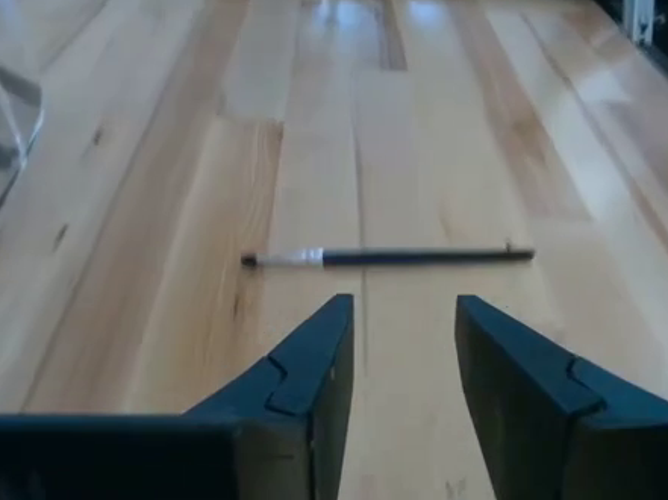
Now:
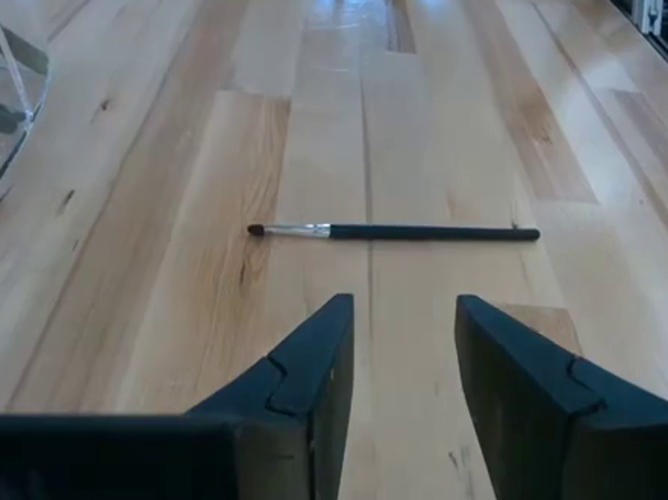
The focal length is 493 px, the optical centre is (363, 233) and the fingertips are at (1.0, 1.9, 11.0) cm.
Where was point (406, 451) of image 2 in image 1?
[403, 482]
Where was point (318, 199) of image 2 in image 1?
[312, 226]
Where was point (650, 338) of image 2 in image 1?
[646, 354]
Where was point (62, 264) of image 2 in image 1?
[57, 302]
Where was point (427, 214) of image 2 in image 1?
[421, 236]
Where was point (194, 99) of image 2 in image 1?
[187, 128]
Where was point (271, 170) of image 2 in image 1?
[264, 198]
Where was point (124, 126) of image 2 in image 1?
[115, 159]
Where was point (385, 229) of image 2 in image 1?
[378, 254]
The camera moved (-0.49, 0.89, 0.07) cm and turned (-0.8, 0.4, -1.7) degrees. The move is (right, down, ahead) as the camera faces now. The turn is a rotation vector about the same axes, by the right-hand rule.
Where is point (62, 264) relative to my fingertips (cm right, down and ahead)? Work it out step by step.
Same point in image 1: (57, 302)
Lens distortion: small
Without the rotation = (57, 302) rotated by (0.8, -0.4, 1.7) degrees = (51, 286)
Parallax in y = 286 - 264 = 22 px
Pixels from centre = 286 - 233 = 53 px
Depth = (focal length · move down - pixels from centre · move ahead) / parallax = (493 · 0.89 - 53 · 0.07) / 22 = (438.77 - 3.71) / 22 = 435.06 / 22 = 19.8 cm
Right of the camera = (x - centre x) · depth / focal length = (62 - 363) · 19.8 / 493 = -12.1 cm
Down from the camera = (y - centre y) · depth / focal length = (264 - 233) · 19.8 / 493 = 1.2 cm
From the fingertips = (right, down, depth) - fingertips = (-12.1, 1.2, 19.8) - (1.0, 1.9, 11.0) = (-13.1, -0.7, 8.8) cm
Between the fingers? no
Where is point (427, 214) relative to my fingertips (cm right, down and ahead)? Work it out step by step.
Same point in image 1: (421, 236)
Lens distortion: small
Without the rotation = (421, 236) rotated by (0.8, -0.4, 1.7) degrees = (418, 231)
Parallax in y = 231 - 214 = 17 px
Pixels from centre = 231 - 233 = -2 px
Depth = (focal length · move down - pixels from centre · move ahead) / parallax = (493 · 0.89 - (-2) · 0.07) / 17 = (438.77 - (-0.14)) / 17 = 438.91 / 17 = 25.8 cm
Right of the camera = (x - centre x) · depth / focal length = (427 - 363) · 25.8 / 493 = 3.3 cm
Down from the camera = (y - centre y) · depth / focal length = (214 - 233) · 25.8 / 493 = -1.0 cm
From the fingertips = (right, down, depth) - fingertips = (3.3, -1.0, 25.8) - (1.0, 1.9, 11.0) = (2.3, -2.9, 14.8) cm
Between the fingers? no
